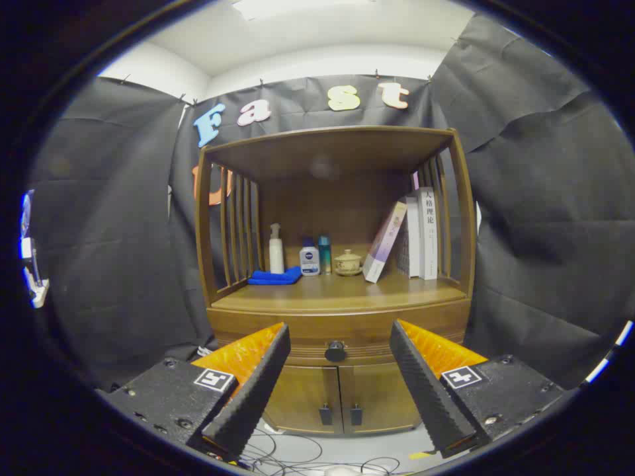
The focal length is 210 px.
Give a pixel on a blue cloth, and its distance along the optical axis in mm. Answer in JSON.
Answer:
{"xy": [274, 276], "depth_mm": 570}

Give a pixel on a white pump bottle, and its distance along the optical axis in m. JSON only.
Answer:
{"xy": [276, 250], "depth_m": 0.678}

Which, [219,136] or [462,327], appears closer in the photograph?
[462,327]

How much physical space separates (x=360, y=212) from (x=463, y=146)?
0.796 m

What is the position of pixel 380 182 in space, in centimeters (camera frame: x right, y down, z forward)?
(20.7, -21.3, 66.9)

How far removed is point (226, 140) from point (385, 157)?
3.572 feet

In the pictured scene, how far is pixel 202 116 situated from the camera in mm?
1126

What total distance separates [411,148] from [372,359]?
1.742 feet

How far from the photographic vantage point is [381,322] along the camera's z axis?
13.25 inches

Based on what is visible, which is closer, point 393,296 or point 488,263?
point 393,296

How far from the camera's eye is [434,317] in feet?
1.059

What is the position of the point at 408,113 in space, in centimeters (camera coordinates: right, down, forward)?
(58.3, -97.8, 110.0)

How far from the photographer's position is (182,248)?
108.2cm

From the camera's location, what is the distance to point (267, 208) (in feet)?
2.379

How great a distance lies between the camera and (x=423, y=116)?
3.472 feet

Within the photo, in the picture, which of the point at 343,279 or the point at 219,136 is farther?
the point at 219,136

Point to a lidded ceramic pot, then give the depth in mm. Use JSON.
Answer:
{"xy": [347, 264], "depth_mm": 613}

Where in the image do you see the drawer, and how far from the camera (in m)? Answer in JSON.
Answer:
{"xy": [307, 334], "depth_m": 0.355}

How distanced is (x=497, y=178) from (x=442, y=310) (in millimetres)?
757

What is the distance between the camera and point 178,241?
1.078m

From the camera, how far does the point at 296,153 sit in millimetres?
467
